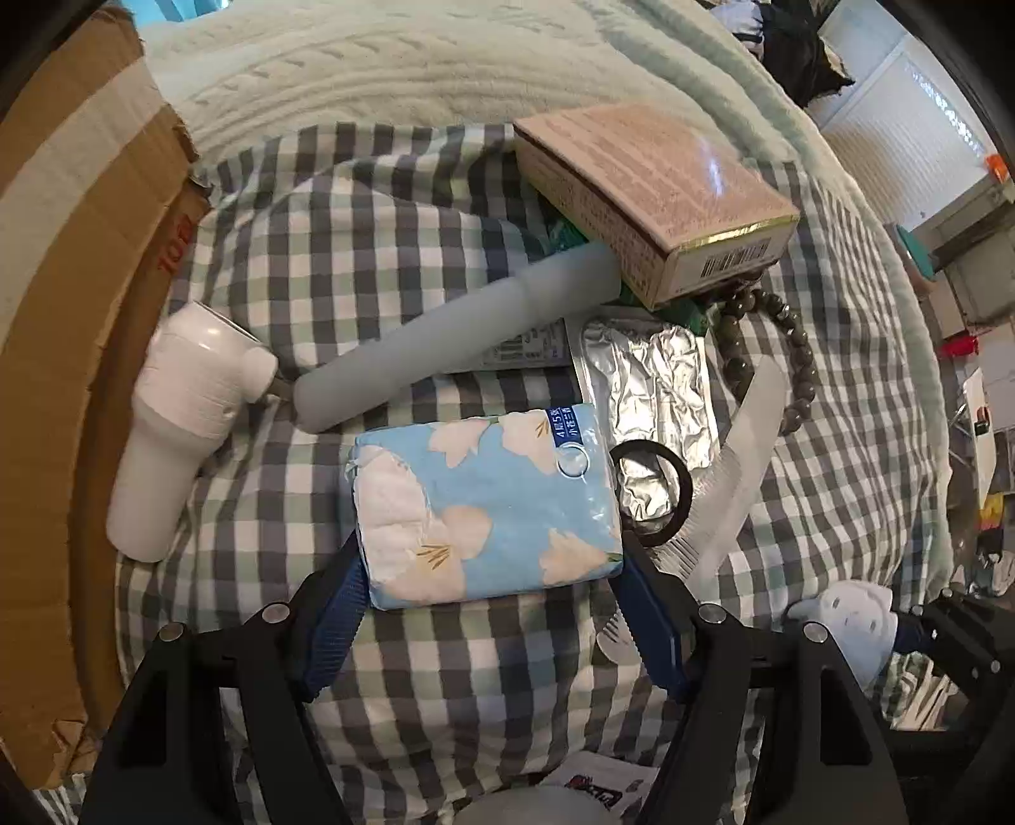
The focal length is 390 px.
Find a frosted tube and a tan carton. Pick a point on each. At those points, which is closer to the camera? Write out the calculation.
Frosted tube: pixel (457, 337), depth ≈ 12.6 cm
Tan carton: pixel (654, 191), depth ≈ 10.3 cm
Depths: 10.3 < 12.6
Answer: tan carton
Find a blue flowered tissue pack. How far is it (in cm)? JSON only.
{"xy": [486, 505], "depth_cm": 9.7}
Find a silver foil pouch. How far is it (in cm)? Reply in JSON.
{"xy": [654, 394], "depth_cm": 13.9}
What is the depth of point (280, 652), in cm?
6.1
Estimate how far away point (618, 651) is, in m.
0.119
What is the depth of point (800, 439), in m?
0.158
